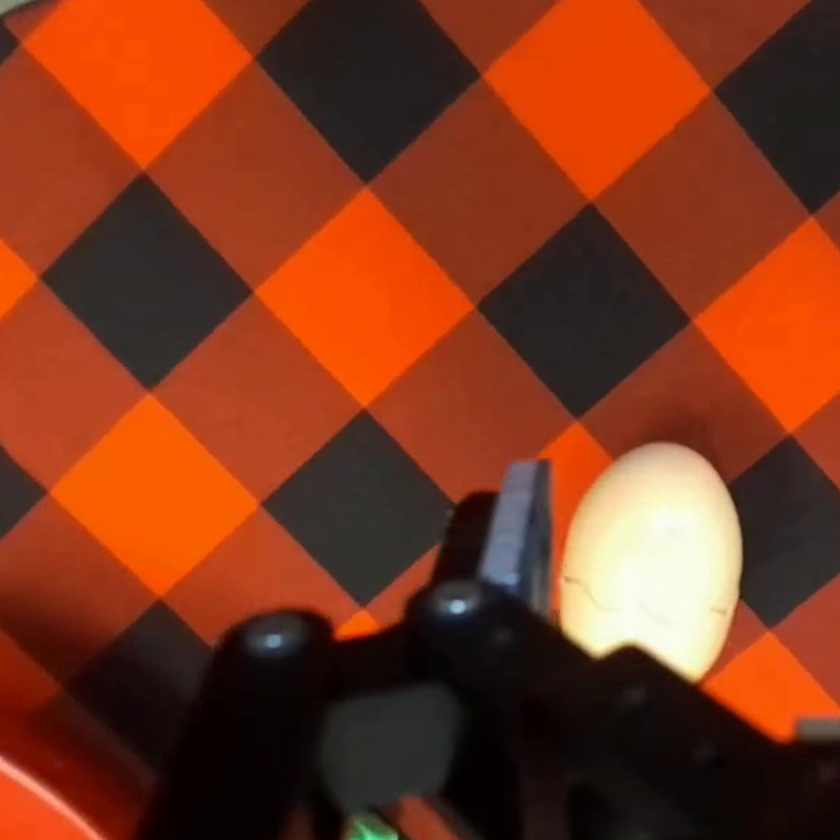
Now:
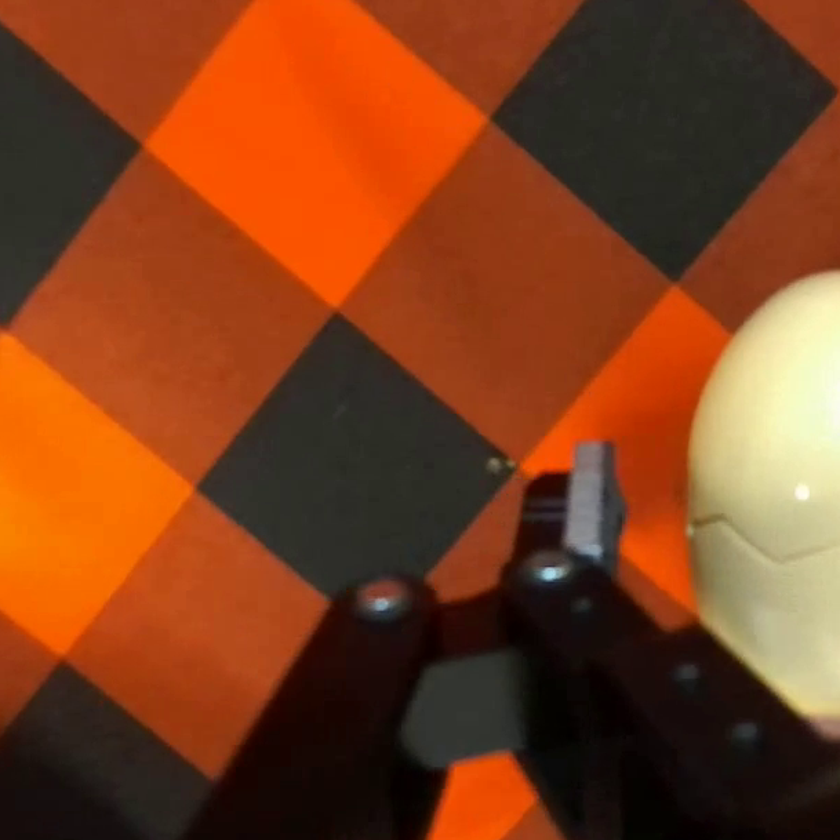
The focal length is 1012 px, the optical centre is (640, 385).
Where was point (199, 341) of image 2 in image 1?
[275, 414]
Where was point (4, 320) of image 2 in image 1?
[150, 385]
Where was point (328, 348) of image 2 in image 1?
[357, 430]
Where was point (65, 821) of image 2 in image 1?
[147, 697]
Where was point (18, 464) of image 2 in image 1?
[147, 474]
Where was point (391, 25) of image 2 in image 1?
[421, 242]
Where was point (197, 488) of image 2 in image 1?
[262, 504]
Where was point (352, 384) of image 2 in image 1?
[369, 452]
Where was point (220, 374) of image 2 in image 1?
[285, 436]
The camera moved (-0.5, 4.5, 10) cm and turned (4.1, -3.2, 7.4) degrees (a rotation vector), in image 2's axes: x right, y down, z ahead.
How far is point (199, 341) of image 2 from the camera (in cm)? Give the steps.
Same point in image 1: (275, 414)
Lens distortion: small
Without the rotation = (275, 414) rotated by (-4.1, 3.2, -7.4) degrees = (347, 528)
Shift in y = 528 − 341 = 187 px
Pixels from centre = 528 − 385 = 143 px
Depth = (focal length × move down − pixels from centre × move ahead) / shift = (1012 × 4.5 − 143 × 10) / 187 = (4554 − 1430) / 187 = 3124 / 187 = 16.7 cm
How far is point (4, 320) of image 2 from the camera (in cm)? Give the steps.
Same point in image 1: (150, 385)
Lens distortion: small
Without the rotation = (150, 385) rotated by (-4.1, 3.2, -7.4) degrees = (224, 515)
Shift in x = 224 − 4 = 220 px
Pixels from centre = 224 − 640 = -416 px
Depth = (focal length × move right − pixels from centre × move ahead) / shift = (1012 × (-0.5) − (-416) × 10) / 220 = (-506 − (-4160)) / 220 = 3654 / 220 = 16.6 cm
